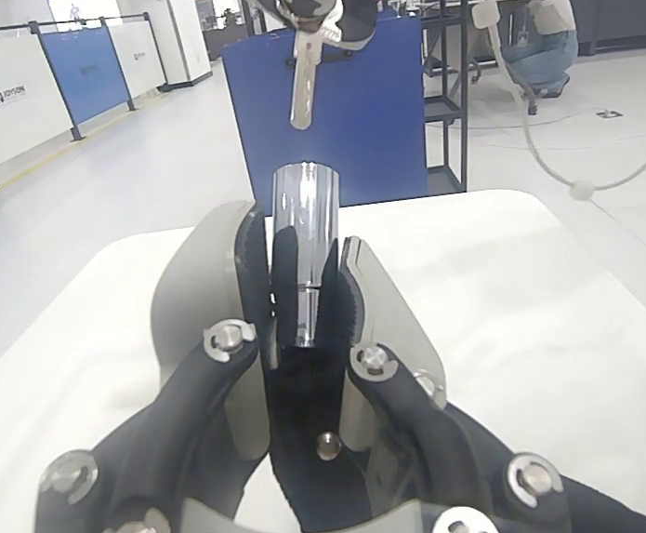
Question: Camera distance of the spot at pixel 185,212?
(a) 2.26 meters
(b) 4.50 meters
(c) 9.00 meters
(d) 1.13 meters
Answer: (a) 2.26 meters

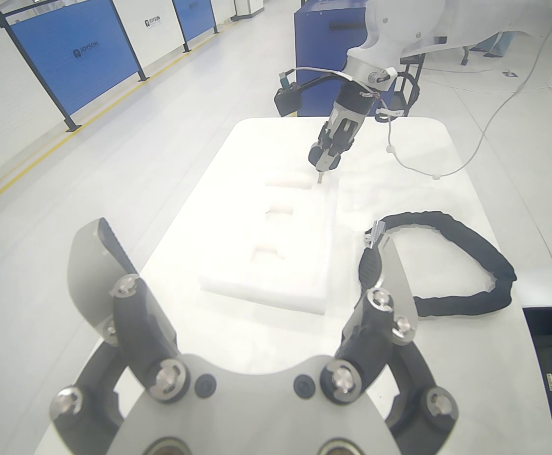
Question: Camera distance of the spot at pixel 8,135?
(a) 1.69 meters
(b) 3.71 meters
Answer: (a) 1.69 meters

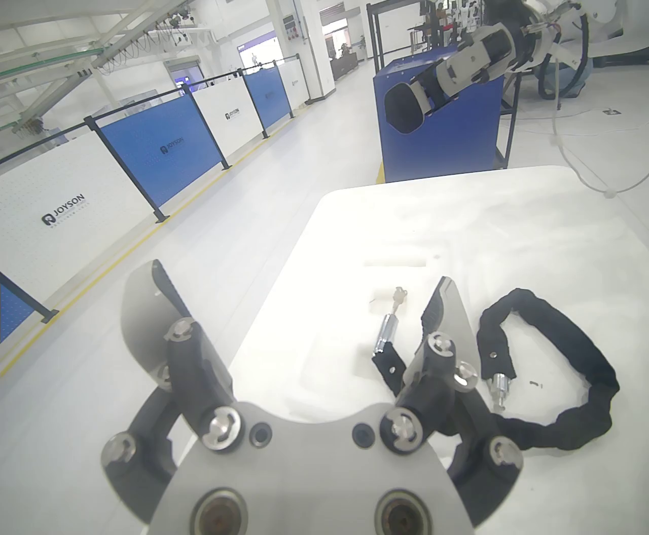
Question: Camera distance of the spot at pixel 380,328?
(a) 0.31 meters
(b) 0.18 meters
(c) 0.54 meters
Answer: (a) 0.31 meters

